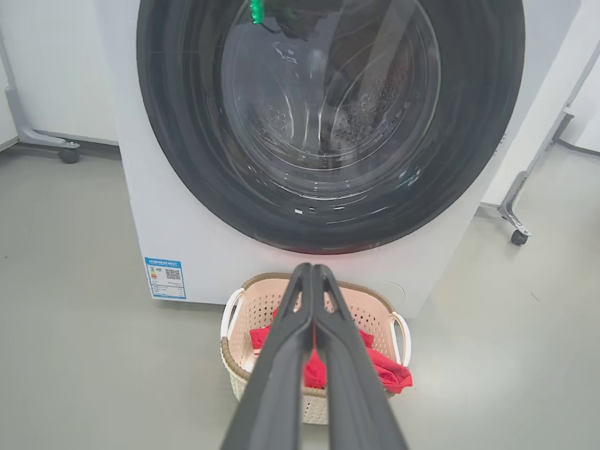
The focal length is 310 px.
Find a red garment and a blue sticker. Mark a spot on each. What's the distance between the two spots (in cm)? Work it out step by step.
Red garment: pixel (392, 374), depth ~ 39.7 cm
Blue sticker: pixel (165, 270), depth ~ 55.6 cm
Difference in the image plane ~ 38.5 cm
Depth difference = 55.6 - 39.7 = 15.9 cm
Straight-line distance = sqrt(difference in the image plane**2 + depth difference**2) = sqrt(38.5**2 + 15.9**2) = 41.7 cm
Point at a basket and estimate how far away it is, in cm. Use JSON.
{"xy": [254, 302], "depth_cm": 52.8}
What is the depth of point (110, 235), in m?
0.755
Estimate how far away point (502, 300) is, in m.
0.823
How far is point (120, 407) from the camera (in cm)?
44.6
